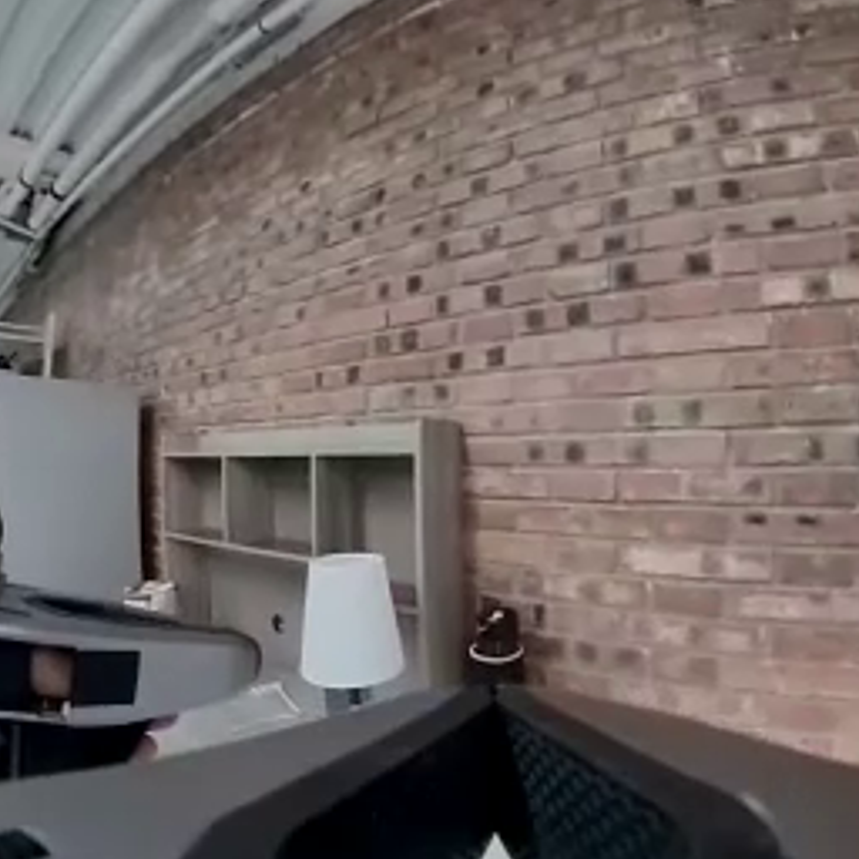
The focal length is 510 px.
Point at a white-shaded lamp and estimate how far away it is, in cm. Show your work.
Position in the image: (350, 619)
Edges: (303, 629), (397, 629)
Apparent span = 397 - 303 = 94 px
True span: about 13.5 cm
Distance from the camera = focal length * true span / apparent span = 510 * 13.5 / 94 = 73.2 cm
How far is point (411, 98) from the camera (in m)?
1.018
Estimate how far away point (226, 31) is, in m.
1.109
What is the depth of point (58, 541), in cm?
121.9
